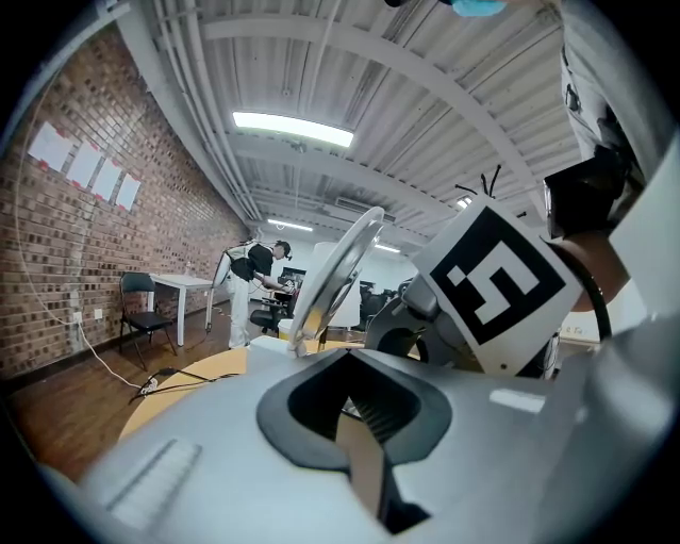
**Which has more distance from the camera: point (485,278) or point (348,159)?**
point (348,159)

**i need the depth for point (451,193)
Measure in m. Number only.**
2.47

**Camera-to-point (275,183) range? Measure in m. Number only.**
3.18

